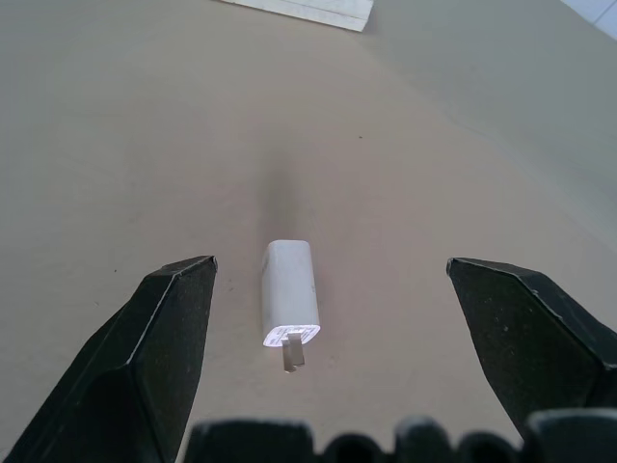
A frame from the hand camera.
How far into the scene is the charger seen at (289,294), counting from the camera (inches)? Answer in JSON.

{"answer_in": 6.5}

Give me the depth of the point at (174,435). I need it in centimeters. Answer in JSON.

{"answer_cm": 6.9}

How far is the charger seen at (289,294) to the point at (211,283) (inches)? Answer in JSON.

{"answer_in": 2.7}

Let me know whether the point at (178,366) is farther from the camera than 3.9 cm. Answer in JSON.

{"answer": true}

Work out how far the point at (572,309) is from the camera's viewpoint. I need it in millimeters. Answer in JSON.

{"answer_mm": 66}

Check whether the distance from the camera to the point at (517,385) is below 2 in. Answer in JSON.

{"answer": false}

